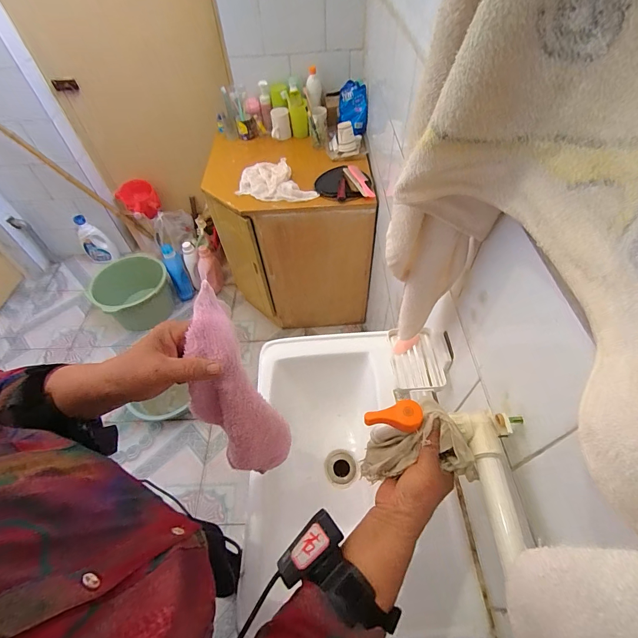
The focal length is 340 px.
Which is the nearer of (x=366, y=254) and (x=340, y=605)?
(x=340, y=605)

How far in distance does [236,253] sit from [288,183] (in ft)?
2.34

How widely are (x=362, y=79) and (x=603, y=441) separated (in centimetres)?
149.3

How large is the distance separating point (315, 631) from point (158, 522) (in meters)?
0.17

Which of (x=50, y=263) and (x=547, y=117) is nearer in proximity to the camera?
(x=547, y=117)

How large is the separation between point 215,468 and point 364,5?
1.80m

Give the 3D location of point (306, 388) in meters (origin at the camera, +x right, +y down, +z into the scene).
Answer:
(-0.028, 0.152, 0.738)

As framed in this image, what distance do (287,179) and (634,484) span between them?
1273 millimetres

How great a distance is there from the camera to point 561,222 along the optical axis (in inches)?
10.62

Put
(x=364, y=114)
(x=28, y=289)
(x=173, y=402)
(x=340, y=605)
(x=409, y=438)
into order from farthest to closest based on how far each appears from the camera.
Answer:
1. (x=28, y=289)
2. (x=173, y=402)
3. (x=364, y=114)
4. (x=409, y=438)
5. (x=340, y=605)

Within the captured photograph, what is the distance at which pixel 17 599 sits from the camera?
184 millimetres

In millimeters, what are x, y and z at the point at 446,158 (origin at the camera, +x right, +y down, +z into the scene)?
(110, -138, 293)

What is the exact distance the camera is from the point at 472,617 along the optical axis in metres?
0.45

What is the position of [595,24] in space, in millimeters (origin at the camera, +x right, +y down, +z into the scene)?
(170, -181, 209)

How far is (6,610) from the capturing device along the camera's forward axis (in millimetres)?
177

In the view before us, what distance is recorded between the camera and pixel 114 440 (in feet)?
1.18

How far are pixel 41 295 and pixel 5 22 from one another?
1234 mm

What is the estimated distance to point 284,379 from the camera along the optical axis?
735mm

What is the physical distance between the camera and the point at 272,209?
1196mm

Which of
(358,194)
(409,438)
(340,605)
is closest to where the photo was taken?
(340,605)

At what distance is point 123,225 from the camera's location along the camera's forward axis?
196.5 centimetres

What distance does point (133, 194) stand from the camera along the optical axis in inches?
76.37
